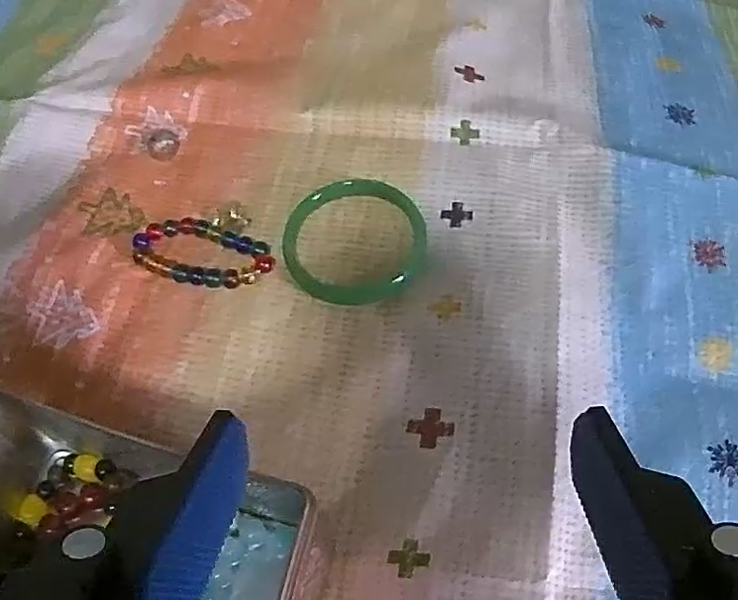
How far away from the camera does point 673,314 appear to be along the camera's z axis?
0.906ft

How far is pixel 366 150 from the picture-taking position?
0.337 metres

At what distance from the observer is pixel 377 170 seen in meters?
0.329

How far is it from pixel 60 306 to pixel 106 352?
0.129 feet

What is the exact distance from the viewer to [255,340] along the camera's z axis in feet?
0.925

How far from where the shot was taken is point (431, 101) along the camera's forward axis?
1.151 ft

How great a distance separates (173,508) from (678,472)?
22.4cm

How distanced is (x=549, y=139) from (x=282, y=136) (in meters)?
0.155

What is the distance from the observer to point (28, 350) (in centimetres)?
27.3

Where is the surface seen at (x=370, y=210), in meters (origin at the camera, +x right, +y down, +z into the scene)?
(0.001, -0.047, 0.317)

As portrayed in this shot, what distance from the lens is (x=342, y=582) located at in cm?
21.9

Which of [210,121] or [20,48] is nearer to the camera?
[210,121]

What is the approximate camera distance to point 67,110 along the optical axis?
14.34 inches

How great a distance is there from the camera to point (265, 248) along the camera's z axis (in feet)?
1.007

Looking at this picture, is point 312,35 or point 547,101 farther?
point 312,35

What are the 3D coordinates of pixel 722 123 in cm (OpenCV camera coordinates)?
(23.3, -11.7, 34.3)

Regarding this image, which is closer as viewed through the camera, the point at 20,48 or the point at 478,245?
the point at 478,245

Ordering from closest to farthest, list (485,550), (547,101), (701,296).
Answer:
(485,550), (701,296), (547,101)

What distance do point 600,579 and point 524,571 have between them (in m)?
0.033

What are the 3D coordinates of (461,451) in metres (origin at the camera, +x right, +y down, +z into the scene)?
(0.037, 0.063, 0.246)

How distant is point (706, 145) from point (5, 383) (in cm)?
42.3

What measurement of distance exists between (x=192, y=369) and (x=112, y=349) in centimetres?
4.5

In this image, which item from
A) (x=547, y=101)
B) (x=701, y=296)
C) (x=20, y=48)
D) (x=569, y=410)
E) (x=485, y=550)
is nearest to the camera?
(x=485, y=550)
